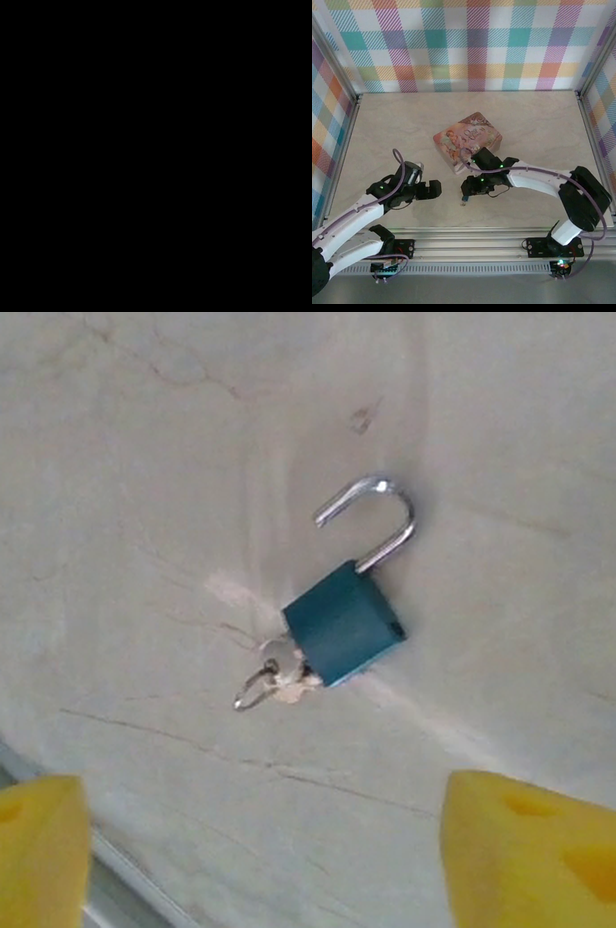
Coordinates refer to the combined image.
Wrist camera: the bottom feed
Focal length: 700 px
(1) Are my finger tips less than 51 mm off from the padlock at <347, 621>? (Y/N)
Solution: N
